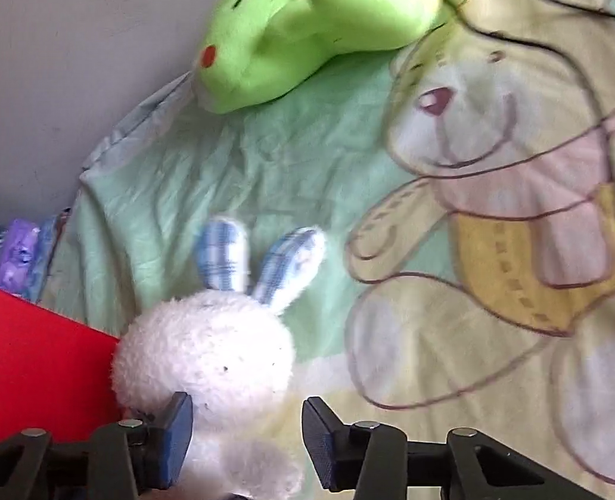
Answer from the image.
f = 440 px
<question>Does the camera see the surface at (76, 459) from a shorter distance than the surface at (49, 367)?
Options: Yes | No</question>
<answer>Yes</answer>
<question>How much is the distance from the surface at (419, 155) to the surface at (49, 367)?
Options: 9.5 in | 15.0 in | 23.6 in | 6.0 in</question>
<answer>9.5 in</answer>
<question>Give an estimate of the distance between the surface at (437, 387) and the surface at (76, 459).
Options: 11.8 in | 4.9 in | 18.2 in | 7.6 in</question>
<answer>4.9 in</answer>
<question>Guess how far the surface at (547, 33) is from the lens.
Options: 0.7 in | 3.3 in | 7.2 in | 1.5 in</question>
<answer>7.2 in</answer>
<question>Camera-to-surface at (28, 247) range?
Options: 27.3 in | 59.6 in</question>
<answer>27.3 in</answer>
